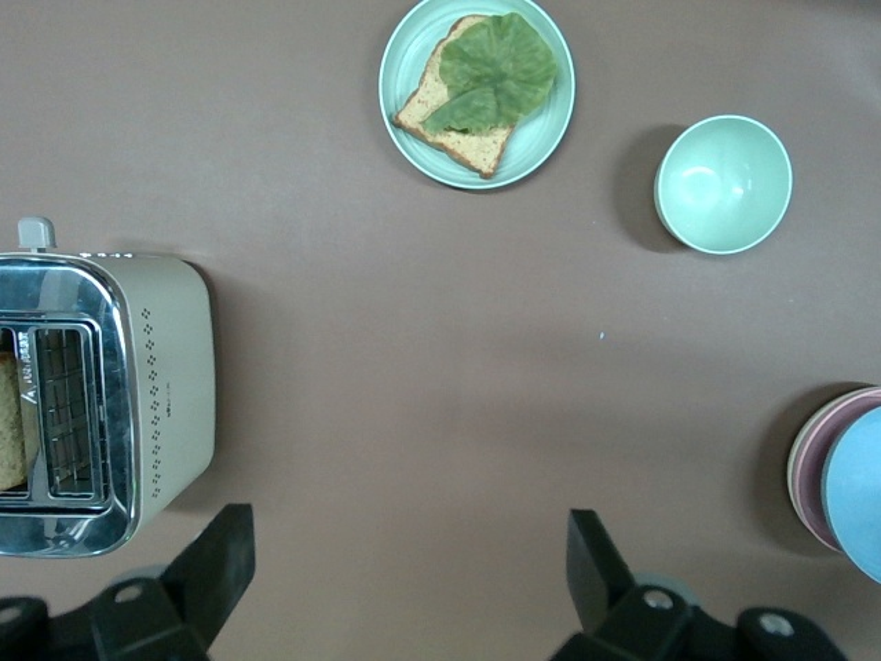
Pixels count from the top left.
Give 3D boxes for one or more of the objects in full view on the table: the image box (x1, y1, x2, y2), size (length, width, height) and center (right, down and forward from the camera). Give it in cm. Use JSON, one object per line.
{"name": "mint green bowl", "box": [655, 116, 793, 255], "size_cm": [13.2, 13.0, 3.9], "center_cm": [29.5, -15.1, 56.0]}

